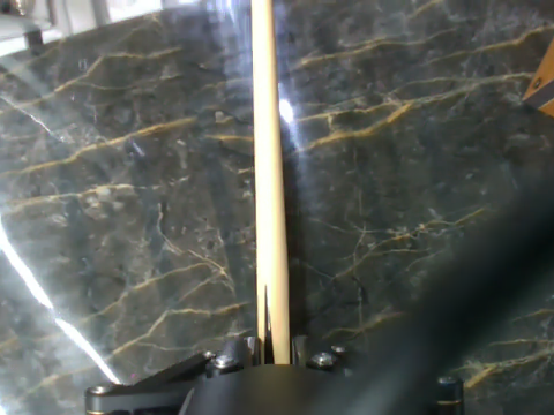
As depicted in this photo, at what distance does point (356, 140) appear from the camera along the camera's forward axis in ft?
0.942

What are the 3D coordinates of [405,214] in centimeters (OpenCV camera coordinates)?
(7.0, 0.4, 28.2)

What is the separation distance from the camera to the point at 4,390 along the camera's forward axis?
275 millimetres

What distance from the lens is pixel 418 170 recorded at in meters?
0.285

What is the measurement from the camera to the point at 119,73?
0.294 m

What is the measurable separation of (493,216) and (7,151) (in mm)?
266

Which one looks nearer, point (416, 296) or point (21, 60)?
point (416, 296)

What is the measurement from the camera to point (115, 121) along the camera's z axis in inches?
11.44

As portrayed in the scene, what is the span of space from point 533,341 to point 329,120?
0.524 ft

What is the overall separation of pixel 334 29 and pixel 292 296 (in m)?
0.152

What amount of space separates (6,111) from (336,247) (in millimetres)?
197

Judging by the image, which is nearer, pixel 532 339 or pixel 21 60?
pixel 532 339

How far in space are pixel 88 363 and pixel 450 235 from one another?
0.203 metres

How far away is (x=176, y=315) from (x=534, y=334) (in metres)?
0.189

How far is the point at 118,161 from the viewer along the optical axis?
28.8 cm

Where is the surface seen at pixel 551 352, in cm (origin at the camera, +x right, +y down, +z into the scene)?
(14.4, 7.6, 27.3)

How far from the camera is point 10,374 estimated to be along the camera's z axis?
0.904 feet

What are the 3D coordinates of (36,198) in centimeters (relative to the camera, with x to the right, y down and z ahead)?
(-13.0, -0.5, 28.6)

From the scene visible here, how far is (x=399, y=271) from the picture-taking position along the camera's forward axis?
0.279 meters

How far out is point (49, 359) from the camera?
276mm
